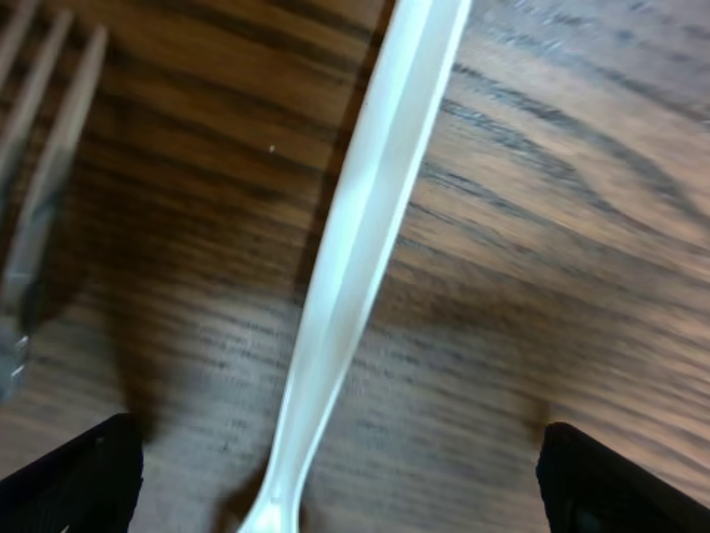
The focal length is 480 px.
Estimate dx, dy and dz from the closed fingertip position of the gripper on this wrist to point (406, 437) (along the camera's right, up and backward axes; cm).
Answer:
(1.4, -0.1, -0.3)

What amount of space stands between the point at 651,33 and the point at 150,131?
7.5cm

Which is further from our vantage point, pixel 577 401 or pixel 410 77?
pixel 577 401

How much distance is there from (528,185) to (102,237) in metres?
0.07

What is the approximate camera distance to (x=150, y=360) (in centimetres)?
8.9

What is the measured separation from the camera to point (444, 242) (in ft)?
0.27

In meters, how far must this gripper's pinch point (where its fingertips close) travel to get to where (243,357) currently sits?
0.03

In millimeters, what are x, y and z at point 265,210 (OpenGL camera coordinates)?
(-15, 9, -78)

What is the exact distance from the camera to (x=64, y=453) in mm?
72

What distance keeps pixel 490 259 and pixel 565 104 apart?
1.06 inches

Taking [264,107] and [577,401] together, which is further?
[577,401]

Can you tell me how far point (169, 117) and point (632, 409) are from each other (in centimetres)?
10.2

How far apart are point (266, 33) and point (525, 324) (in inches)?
2.57

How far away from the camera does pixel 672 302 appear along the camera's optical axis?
8.8 cm

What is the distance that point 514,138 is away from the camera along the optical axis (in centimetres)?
7.5

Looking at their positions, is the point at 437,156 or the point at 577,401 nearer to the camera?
the point at 437,156

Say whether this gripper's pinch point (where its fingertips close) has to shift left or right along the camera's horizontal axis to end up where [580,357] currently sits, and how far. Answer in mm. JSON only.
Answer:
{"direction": "right", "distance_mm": 46}

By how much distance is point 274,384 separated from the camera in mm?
92

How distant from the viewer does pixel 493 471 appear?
0.338 ft

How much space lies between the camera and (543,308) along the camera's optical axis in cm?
8.7

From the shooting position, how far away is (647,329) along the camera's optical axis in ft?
0.29

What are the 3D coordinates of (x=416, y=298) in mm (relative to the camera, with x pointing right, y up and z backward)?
(11, -6, -85)

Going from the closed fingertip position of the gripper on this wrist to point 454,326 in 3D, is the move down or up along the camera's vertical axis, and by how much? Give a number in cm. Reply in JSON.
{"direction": "up", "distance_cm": 2.3}

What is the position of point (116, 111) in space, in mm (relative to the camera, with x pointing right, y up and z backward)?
(-36, 23, -71)
